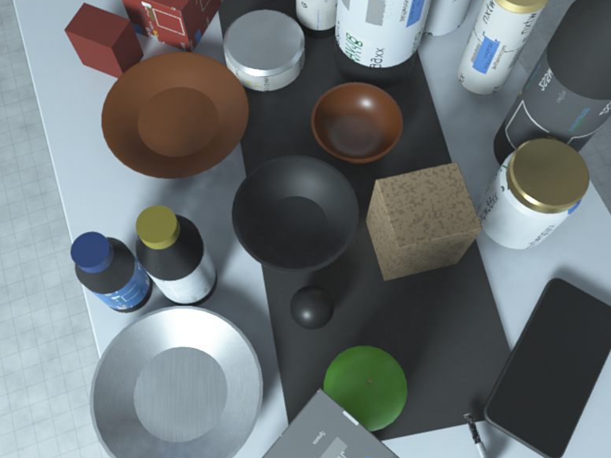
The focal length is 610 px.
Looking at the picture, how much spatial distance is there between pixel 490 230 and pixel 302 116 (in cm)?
22.3

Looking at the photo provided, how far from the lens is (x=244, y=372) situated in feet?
1.764

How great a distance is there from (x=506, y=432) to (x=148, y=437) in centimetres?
30.5

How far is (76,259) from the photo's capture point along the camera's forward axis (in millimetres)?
473

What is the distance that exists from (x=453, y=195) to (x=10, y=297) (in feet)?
3.800

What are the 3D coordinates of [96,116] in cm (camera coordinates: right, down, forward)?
(-22.1, -11.9, 64.8)

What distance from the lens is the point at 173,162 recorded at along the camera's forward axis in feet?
2.030

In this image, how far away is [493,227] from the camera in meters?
0.576

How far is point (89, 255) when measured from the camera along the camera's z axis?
47.4 cm

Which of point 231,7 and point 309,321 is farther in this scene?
point 231,7

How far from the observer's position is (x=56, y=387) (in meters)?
1.284

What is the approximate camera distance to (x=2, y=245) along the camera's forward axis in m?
1.398

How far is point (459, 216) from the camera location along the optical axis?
50.5cm

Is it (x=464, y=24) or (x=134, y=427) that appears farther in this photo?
(x=464, y=24)

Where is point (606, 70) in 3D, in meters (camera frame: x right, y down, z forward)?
(0.220, -0.116, 0.450)

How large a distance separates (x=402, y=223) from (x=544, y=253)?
0.590 ft

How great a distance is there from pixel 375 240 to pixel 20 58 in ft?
4.477

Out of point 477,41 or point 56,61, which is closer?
point 477,41

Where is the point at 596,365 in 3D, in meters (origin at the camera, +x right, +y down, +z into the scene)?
(0.257, 0.121, 0.545)

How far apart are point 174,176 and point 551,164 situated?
1.131ft

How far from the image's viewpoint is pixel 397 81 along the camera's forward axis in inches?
25.74

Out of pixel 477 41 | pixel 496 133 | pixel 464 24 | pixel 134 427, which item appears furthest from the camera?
pixel 464 24

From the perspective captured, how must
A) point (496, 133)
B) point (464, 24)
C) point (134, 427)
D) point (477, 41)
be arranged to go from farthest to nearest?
point (464, 24) → point (496, 133) → point (477, 41) → point (134, 427)
